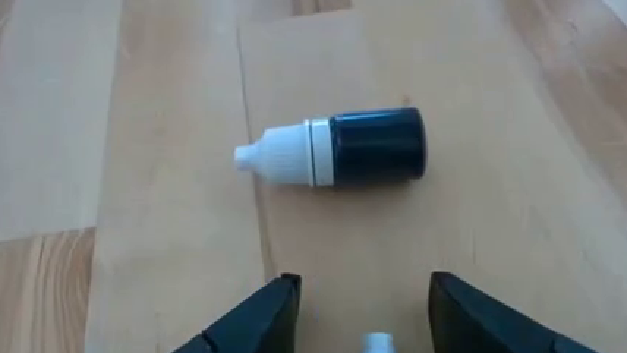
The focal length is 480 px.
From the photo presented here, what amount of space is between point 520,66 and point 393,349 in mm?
100

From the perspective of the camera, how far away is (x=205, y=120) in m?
0.144

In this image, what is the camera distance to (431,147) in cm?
13.2

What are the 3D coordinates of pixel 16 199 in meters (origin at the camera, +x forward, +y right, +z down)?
(0.131, -0.082, 0.007)

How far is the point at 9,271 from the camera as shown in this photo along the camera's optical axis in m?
0.118

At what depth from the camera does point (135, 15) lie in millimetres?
178

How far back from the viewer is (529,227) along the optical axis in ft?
0.377

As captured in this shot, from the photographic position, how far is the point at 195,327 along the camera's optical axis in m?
0.106

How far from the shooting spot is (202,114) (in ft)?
0.479

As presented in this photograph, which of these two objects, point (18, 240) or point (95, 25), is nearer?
point (18, 240)

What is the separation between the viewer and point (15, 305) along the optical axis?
0.112 meters

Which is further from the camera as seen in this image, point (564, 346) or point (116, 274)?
point (116, 274)

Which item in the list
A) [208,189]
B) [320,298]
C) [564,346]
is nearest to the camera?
[564,346]

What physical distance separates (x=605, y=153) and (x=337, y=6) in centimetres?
10.0

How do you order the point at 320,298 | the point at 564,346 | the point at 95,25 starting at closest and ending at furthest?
the point at 564,346
the point at 320,298
the point at 95,25

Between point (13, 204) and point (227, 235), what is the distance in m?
0.062

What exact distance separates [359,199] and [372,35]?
6.6 centimetres

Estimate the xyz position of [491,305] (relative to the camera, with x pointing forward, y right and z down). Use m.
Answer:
(0.084, 0.032, 0.023)

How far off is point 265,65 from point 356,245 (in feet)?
0.237

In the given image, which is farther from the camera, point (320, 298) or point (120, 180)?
point (120, 180)

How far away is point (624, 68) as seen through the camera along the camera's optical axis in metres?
0.146

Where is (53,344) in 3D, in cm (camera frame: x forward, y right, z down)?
(10.5, -5.9, 3.8)

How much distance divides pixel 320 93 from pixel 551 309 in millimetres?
88
